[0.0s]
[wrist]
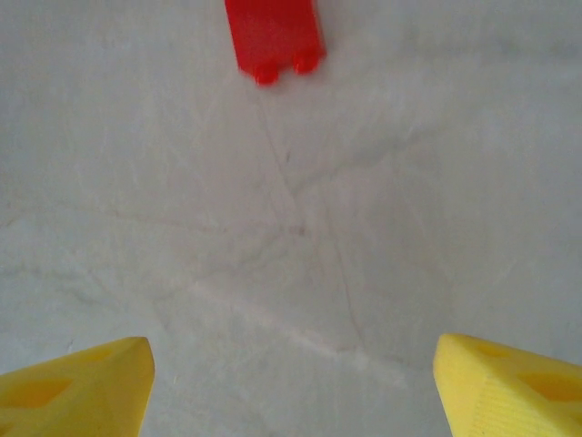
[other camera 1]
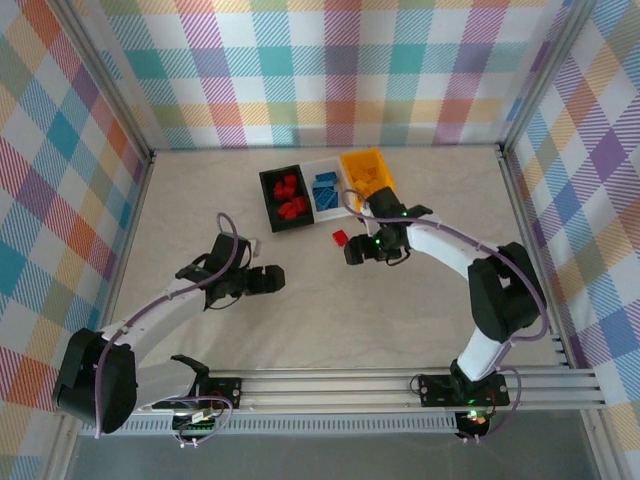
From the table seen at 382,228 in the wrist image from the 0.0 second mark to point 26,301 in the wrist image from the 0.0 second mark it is 20.9 cm.
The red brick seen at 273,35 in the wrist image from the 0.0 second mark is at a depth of 12.8 cm.
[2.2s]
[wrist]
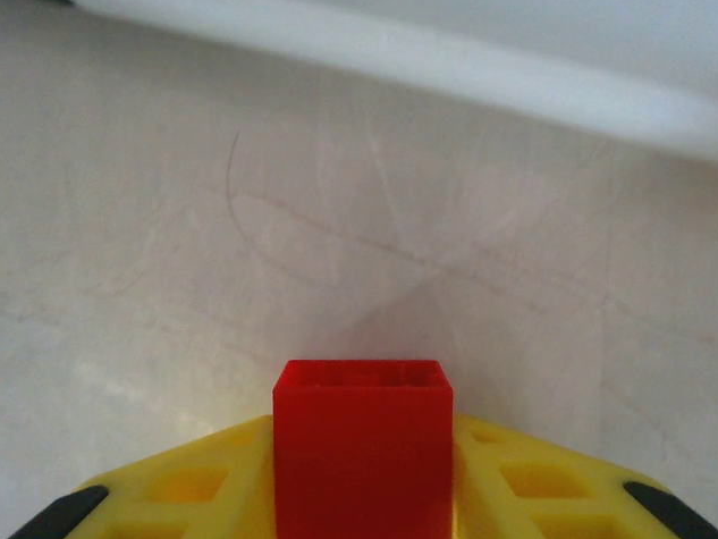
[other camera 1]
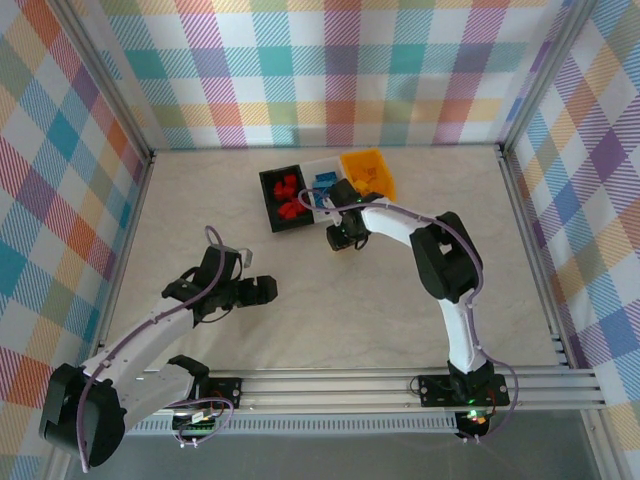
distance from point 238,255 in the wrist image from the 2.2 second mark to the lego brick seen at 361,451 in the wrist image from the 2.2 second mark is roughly 4.5 cm
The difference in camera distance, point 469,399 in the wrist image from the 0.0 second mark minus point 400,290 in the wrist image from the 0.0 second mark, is -6.7 cm.
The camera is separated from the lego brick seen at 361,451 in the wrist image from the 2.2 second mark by 7.7 cm.
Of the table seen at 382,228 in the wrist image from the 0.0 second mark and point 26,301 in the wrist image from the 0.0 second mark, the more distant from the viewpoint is point 26,301 in the wrist image from the 0.0 second mark.
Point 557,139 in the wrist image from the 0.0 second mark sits 12.0 cm from the camera.
